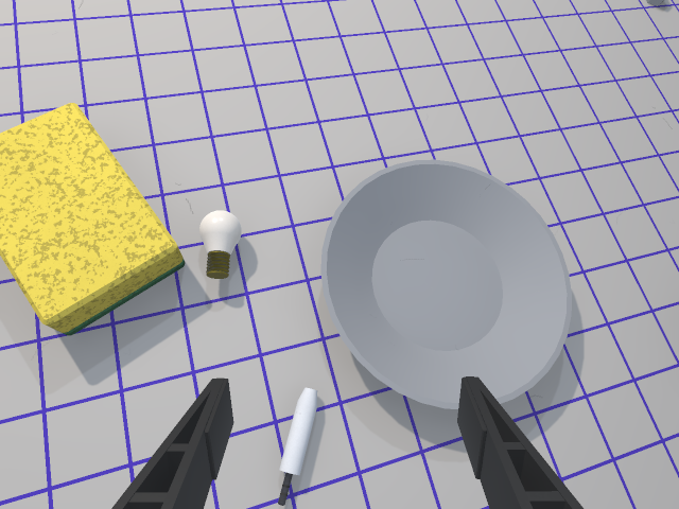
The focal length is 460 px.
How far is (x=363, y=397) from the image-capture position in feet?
0.785

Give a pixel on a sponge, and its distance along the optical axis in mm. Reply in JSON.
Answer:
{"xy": [75, 223], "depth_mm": 220}

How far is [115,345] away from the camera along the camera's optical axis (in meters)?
0.229

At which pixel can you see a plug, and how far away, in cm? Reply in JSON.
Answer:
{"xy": [297, 439], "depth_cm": 21.8}

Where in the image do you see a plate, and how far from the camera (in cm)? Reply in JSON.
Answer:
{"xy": [446, 282], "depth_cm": 26.6}

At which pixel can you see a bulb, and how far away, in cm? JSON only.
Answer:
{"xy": [220, 241], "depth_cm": 23.8}

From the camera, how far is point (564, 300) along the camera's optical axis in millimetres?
254

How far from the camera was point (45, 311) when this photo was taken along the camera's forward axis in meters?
0.203

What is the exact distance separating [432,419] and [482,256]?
0.100m

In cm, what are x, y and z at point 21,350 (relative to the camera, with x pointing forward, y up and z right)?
(22.2, -4.7, -15.5)

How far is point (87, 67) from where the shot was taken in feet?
0.932

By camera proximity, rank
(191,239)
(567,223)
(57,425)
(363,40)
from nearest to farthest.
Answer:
1. (57,425)
2. (191,239)
3. (567,223)
4. (363,40)

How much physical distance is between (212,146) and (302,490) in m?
0.198

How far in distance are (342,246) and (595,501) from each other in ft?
0.619

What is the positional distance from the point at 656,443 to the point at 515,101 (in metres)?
0.235

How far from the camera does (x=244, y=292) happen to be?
249 mm

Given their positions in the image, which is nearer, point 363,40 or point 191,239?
point 191,239

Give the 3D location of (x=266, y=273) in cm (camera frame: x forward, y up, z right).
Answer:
(25.5, -1.0, -4.1)

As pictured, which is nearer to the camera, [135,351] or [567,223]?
[135,351]

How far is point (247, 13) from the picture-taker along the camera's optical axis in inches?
12.59

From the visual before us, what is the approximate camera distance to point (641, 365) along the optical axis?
27.1 cm
